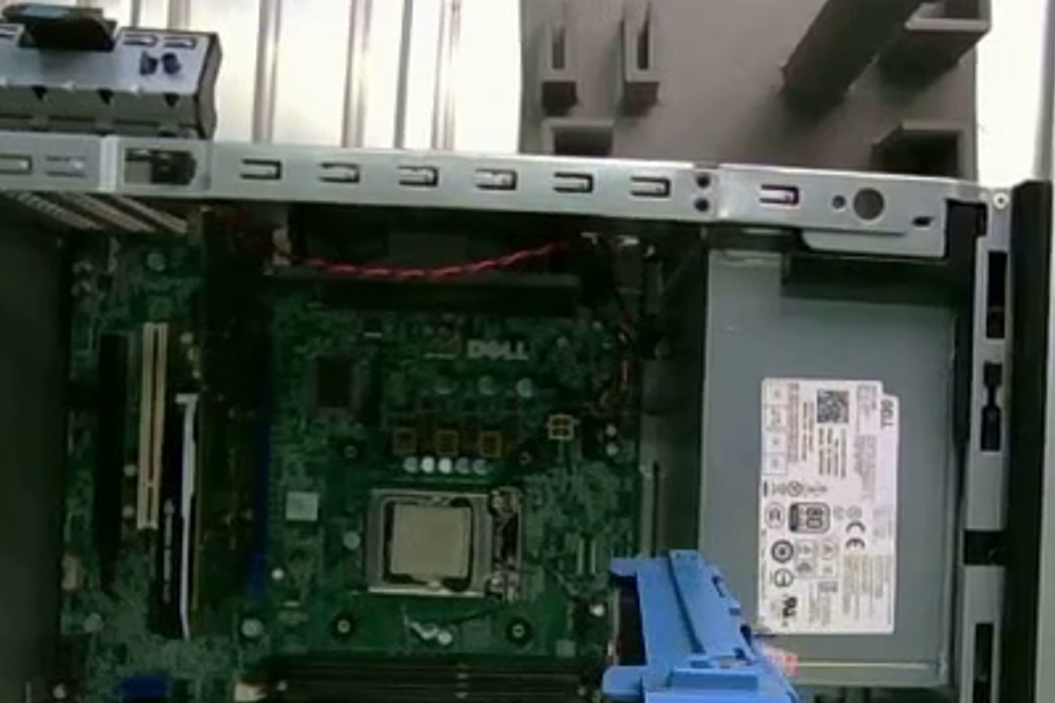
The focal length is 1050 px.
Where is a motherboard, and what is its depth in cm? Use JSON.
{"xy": [355, 477], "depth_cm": 44.7}
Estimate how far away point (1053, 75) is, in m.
0.488
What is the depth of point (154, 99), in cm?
32.7
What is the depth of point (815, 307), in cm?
31.9
